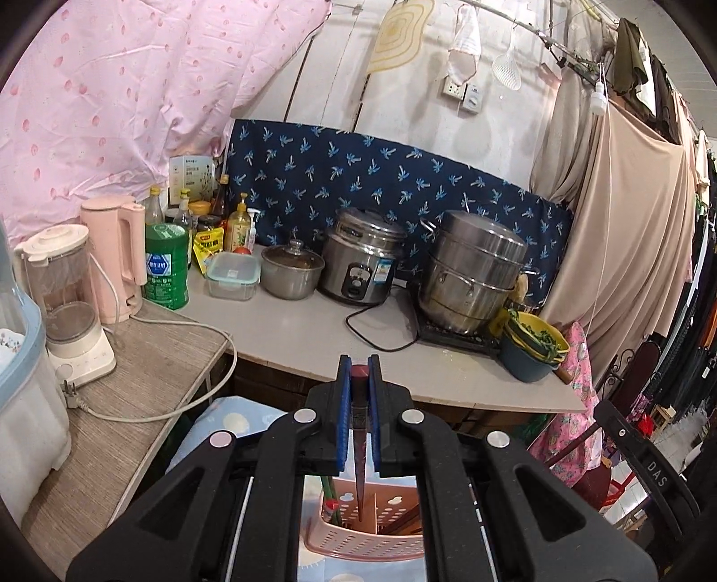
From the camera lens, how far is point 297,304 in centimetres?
75.7

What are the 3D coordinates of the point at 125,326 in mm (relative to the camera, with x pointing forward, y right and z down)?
(409, -478, 74)

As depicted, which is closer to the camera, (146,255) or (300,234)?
(146,255)

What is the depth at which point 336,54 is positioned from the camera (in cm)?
81.4

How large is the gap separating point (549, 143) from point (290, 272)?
1185 mm

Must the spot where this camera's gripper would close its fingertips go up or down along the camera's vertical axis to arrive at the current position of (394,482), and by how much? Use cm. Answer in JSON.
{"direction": "down", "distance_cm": 17.9}

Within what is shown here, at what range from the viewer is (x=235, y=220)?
82.8 centimetres

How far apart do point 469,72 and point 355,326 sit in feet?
2.953

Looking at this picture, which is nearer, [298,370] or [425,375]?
[298,370]

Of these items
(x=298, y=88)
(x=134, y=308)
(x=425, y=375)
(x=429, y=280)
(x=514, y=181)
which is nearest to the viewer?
(x=134, y=308)

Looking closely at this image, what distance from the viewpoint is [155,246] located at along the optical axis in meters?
0.459

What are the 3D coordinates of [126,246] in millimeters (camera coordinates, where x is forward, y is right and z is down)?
(370, -431, -82)

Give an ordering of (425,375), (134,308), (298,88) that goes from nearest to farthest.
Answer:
(134,308) → (425,375) → (298,88)

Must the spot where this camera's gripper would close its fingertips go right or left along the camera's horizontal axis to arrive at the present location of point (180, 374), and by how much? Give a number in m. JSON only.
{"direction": "left", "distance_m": 0.302}

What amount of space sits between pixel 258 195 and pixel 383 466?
1107mm

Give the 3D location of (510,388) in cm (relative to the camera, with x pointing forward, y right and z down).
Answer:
(64.8, 41.9, 27.2)

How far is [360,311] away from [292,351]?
0.282 meters

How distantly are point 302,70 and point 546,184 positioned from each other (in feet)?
3.735

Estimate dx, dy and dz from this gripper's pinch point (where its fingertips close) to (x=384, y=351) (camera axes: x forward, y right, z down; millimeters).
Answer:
(540, 63, 116)

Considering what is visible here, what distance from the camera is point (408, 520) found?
0.807 ft

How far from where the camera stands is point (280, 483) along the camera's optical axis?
4.9cm

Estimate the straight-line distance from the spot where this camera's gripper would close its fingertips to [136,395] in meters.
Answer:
0.406

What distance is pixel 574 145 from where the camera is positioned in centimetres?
76.5

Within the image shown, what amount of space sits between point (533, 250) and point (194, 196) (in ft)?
4.266

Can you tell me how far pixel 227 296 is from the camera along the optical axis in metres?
0.662

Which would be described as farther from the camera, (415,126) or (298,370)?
(415,126)

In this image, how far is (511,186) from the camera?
2.971 ft
